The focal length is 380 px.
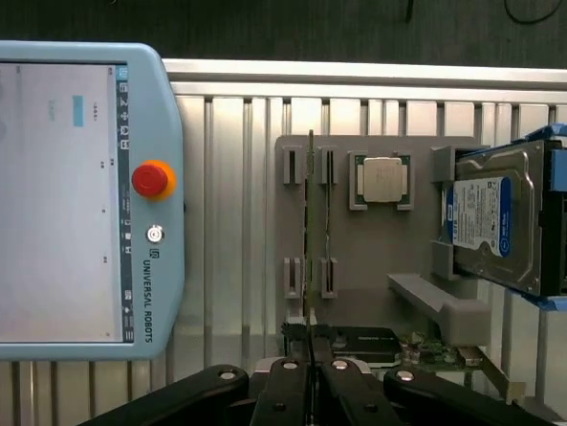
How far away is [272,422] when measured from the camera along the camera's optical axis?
0.248ft

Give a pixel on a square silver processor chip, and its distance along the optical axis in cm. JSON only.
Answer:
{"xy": [382, 181], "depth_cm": 36.8}

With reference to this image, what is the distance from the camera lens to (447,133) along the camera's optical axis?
0.388m

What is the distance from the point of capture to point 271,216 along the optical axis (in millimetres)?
388

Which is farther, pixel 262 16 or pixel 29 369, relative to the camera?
pixel 262 16

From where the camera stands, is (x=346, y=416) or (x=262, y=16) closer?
(x=346, y=416)

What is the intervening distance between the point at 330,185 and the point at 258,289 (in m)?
0.131

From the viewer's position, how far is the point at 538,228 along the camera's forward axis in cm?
23.6

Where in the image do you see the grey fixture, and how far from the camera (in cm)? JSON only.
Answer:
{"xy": [368, 261], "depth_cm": 38.3}

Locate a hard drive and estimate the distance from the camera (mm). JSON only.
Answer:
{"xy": [501, 223], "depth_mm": 275}

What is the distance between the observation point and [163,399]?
0.283ft

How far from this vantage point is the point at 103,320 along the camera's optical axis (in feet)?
1.187

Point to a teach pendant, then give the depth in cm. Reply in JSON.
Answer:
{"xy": [71, 205], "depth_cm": 35.4}

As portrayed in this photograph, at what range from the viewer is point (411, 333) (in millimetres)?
385

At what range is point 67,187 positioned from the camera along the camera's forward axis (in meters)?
0.353

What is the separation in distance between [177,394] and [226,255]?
303mm

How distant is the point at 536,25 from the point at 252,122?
4.479 ft

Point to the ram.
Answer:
(312, 223)

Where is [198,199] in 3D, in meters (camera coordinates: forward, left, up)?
(0.387, 0.087, 0.014)

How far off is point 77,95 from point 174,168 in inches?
4.37

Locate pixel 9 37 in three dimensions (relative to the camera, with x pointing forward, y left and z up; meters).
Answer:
(1.229, 0.886, 0.565)
